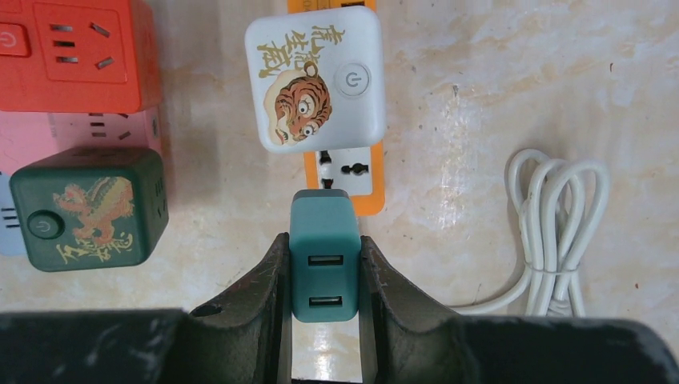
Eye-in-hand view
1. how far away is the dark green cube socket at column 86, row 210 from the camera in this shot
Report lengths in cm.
The dark green cube socket at column 86, row 210 sits about 17.2cm away.
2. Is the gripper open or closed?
The gripper is closed around a teal block with slots.
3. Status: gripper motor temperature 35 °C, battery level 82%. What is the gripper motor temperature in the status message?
35 °C
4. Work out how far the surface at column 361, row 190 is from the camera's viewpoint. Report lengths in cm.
Roughly 21.8cm from the viewpoint.
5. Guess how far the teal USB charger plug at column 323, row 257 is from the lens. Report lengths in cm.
The camera is 12.5cm from the teal USB charger plug at column 323, row 257.
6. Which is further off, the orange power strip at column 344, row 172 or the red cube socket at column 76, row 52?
The orange power strip is farther.
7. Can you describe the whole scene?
A black gripper holds a teal slotted block above a light, marbled surface. Several colourful power sockets are around it, including a red one, a dark green one with a golden-orange creature design and a white one with a tiger design. A coiled white cable lies on the right.
